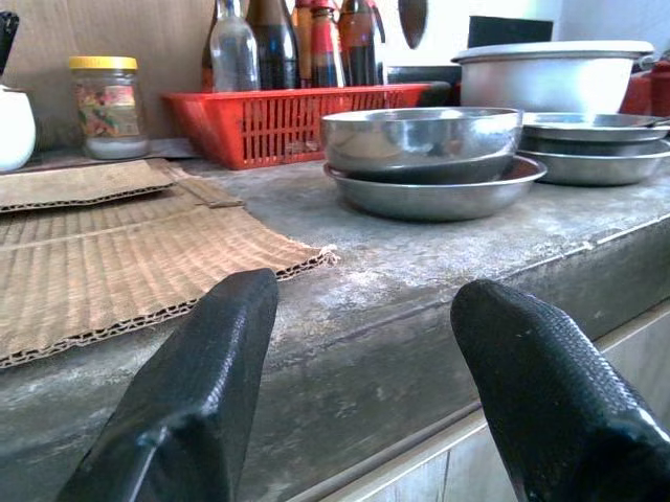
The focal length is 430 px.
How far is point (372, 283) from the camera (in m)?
0.206
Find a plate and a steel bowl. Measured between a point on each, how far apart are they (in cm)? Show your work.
Plate: pixel (433, 192), depth ≈ 26.1 cm
Steel bowl: pixel (419, 142), depth ≈ 26.3 cm
Difference across the image ≈ 3.2 cm
Depth difference = 26.3 - 26.1 = 0.2 cm
Distance = √(difference across the image² + depth difference²) = √(3.2² + 0.2²) = 3.2 cm
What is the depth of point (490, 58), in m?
0.536
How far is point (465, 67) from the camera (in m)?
0.587
